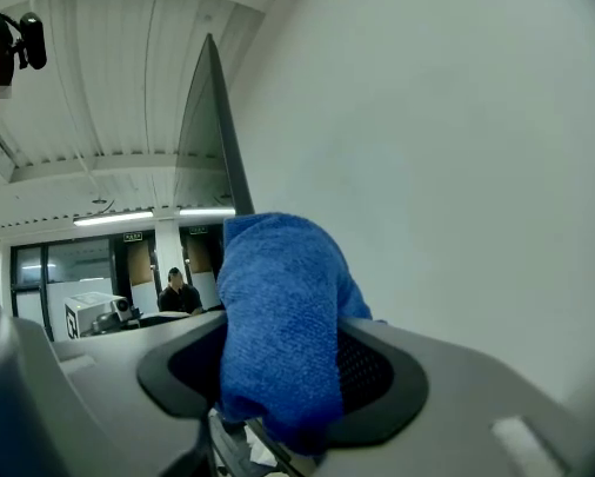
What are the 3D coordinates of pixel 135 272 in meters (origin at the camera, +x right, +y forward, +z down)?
(-3.146, 2.664, 0.710)

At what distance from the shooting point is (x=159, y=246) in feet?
9.02

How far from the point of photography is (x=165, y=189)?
2.34 meters

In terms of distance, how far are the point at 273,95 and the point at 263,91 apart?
0.13 meters

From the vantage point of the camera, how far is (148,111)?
107.9 centimetres

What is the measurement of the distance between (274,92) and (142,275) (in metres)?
3.83

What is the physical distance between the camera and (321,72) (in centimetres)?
51.7

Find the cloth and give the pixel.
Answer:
(281, 320)

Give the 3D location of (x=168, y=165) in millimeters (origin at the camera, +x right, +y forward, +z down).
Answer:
(-1513, 1690, -861)

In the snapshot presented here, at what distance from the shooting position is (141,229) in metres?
2.76

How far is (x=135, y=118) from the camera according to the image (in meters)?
1.07

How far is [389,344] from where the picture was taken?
66 millimetres

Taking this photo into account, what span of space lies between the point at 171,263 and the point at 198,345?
3.61 metres

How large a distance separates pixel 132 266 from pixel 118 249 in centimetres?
45.1

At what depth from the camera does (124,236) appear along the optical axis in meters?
2.45
